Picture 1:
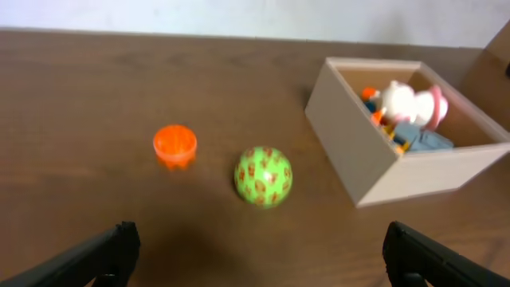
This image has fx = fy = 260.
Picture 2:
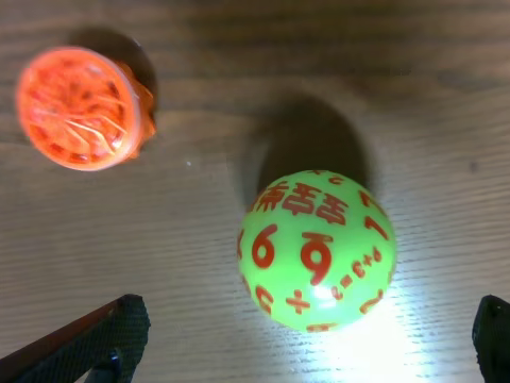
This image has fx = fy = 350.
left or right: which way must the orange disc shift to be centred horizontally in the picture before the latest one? Right.
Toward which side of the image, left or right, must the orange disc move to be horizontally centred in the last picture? Right.
